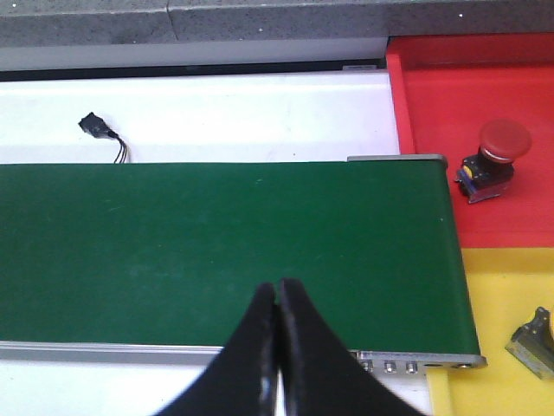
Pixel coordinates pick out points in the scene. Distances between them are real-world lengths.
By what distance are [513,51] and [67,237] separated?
17.95 inches

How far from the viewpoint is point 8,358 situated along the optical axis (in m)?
0.343

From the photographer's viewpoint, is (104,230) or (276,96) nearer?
(104,230)

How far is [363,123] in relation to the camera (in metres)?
0.445

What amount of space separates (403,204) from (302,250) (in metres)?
0.083

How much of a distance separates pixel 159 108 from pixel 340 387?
1.487 ft

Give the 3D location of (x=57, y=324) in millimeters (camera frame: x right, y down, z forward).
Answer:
(-152, 86, 293)

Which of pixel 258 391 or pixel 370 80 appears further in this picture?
pixel 370 80

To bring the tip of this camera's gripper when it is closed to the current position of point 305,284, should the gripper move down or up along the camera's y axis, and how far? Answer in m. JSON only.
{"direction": "down", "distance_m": 0.027}

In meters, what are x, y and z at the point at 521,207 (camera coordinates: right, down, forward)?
(0.214, 0.008, 0.377)

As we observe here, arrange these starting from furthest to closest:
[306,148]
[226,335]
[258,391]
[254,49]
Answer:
1. [254,49]
2. [306,148]
3. [226,335]
4. [258,391]

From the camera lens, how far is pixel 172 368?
0.338 metres

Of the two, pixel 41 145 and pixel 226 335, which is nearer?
pixel 226 335

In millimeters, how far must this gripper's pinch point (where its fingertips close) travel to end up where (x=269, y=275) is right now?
182

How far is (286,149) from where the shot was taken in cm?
43.6

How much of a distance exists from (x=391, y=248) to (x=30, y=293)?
260mm

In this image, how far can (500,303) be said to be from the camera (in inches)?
13.20

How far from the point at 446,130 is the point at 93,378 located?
0.388m

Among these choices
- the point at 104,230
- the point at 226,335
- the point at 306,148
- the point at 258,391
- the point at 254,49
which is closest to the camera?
the point at 258,391

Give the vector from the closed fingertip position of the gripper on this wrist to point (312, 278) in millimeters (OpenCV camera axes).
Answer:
(22, 23, 176)

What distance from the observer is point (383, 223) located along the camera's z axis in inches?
12.20

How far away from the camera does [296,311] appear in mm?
94

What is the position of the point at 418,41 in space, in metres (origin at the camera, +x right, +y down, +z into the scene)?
(0.141, -0.160, 0.434)

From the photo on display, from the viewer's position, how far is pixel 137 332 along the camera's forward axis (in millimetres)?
286

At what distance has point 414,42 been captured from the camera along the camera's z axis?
1.428 ft

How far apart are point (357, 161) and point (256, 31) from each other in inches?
7.42

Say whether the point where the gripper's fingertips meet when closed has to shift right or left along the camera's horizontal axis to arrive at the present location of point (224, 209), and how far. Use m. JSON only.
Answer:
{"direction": "left", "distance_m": 0.043}
